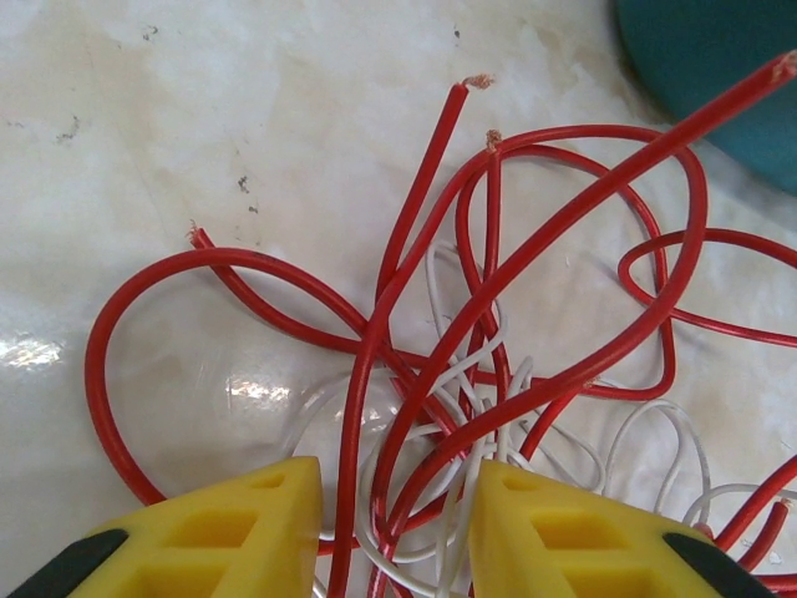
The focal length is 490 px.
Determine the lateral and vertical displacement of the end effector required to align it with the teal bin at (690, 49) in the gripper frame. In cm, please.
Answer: right: 9.0cm and up: 7.7cm
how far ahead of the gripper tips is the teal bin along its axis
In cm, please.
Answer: approximately 9.8cm
